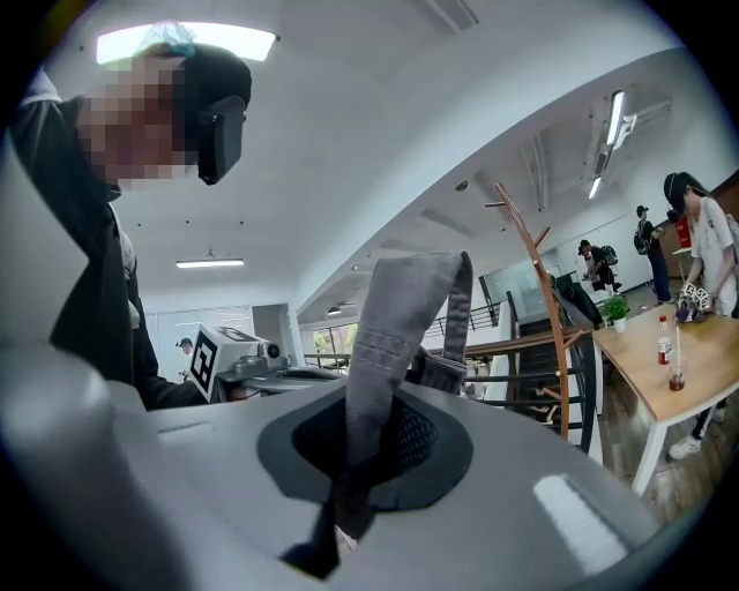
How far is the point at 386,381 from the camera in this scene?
0.081 m

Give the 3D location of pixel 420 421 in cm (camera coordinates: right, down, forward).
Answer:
(2.4, 6.2, 7.0)

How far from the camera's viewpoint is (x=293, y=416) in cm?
6.2

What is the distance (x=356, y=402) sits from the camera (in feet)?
0.264

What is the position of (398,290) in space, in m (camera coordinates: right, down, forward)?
(0.014, -0.001, 0.086)

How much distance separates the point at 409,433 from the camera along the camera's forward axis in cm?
7.5

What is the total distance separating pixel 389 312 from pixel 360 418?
5.8 centimetres

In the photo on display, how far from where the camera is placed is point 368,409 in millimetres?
79

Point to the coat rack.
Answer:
(560, 344)

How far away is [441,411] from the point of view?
0.069m

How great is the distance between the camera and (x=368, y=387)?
8.0cm

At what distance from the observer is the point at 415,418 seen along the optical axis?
73mm
